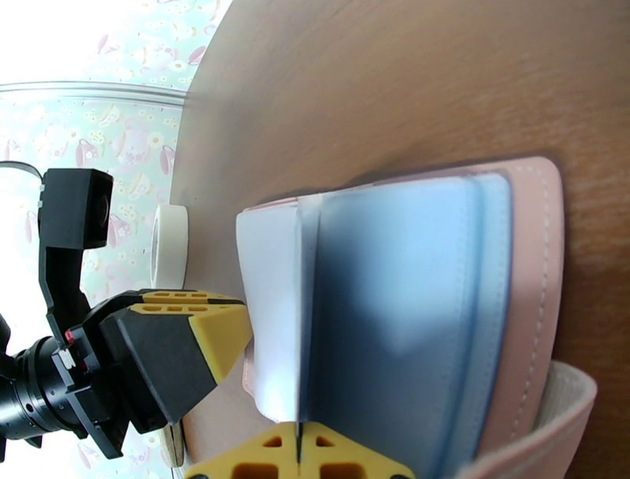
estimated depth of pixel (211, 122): 32 centimeters.
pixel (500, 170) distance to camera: 6 centimeters.
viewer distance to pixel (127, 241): 58 centimeters.
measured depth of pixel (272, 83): 19 centimeters.
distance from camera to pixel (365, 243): 9 centimeters.
